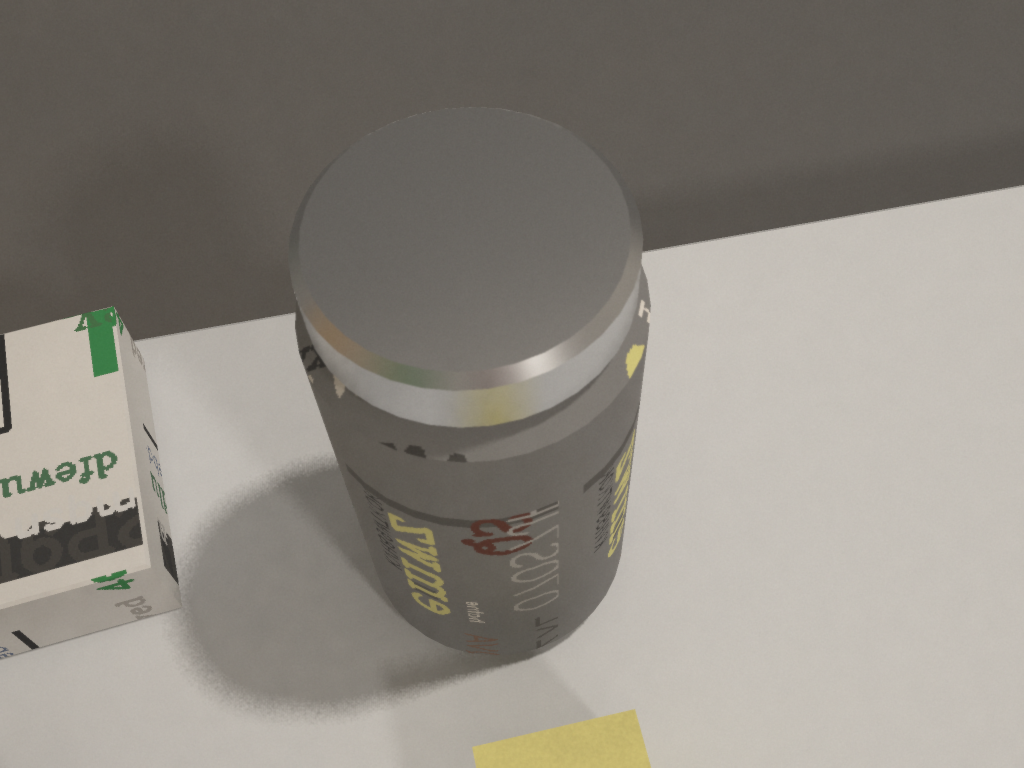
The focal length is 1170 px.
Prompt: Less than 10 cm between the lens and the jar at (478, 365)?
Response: No

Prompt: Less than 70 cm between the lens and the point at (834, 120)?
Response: Yes

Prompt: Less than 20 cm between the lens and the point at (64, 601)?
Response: No

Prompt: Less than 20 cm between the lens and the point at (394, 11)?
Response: No

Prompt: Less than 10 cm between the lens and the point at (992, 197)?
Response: No

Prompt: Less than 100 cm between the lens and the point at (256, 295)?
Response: Yes

